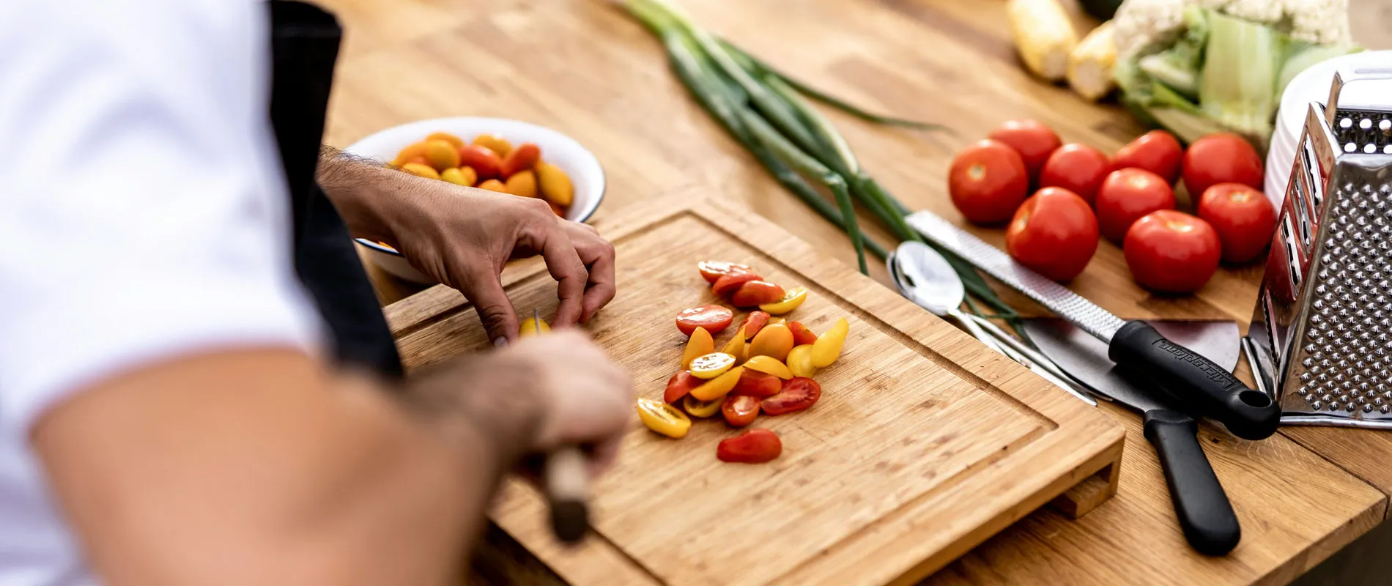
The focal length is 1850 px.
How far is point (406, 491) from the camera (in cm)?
71.3
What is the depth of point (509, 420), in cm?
75.4
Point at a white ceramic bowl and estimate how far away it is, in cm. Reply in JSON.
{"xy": [467, 131], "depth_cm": 129.8}
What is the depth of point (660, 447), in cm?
101.8
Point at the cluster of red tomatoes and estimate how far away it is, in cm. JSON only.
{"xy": [1118, 201], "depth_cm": 124.7}
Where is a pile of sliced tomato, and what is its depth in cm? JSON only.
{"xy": [743, 363], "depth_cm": 106.3}
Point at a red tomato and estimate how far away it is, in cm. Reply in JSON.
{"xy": [1171, 250], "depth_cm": 118.2}
